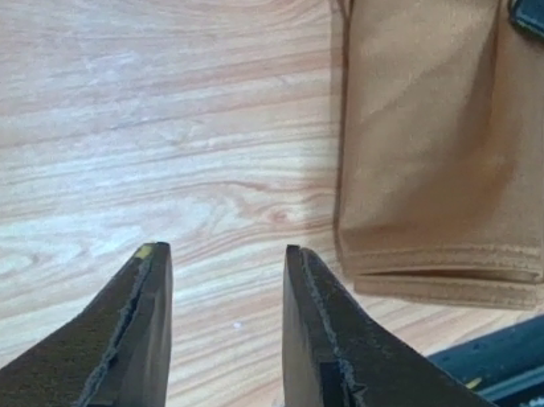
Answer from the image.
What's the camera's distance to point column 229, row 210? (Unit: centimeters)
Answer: Roughly 29.9 centimeters from the viewpoint.
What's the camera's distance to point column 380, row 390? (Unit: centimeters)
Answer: Roughly 8.8 centimeters from the viewpoint.
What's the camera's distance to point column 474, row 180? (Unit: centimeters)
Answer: Roughly 29.8 centimeters from the viewpoint.
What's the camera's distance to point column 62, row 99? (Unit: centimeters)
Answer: Roughly 26.2 centimeters from the viewpoint.
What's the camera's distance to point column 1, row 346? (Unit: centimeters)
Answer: Roughly 27.0 centimeters from the viewpoint.
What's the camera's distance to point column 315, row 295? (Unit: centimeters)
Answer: Roughly 11.7 centimeters from the viewpoint.
